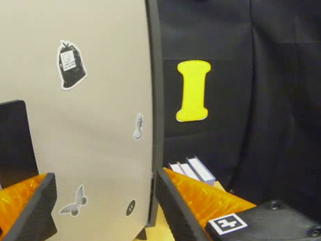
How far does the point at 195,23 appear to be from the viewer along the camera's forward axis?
901mm

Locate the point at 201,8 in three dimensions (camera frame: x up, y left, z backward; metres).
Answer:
(0.564, -0.219, -0.888)

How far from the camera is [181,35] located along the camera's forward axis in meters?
0.900

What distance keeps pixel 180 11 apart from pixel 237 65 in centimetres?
40.4

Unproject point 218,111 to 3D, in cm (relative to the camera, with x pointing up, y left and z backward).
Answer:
(4.0, -28.7, -106.8)

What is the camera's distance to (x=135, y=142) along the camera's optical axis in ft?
1.278

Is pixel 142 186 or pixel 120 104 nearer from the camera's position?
pixel 120 104

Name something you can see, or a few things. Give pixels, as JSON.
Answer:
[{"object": "cabinet door", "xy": [30, 51]}, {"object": "handle", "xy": [10, 142]}]

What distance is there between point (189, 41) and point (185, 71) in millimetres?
156

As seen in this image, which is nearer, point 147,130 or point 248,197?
point 147,130

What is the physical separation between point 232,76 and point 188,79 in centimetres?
24.1

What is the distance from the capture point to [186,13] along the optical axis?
2.873ft

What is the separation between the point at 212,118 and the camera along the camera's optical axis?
3.506 ft

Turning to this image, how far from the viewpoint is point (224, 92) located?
3.432ft

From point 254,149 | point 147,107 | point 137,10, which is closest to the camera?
point 137,10

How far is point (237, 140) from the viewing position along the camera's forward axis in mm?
1161

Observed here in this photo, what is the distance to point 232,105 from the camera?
1.083 metres

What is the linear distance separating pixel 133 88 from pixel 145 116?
77 mm
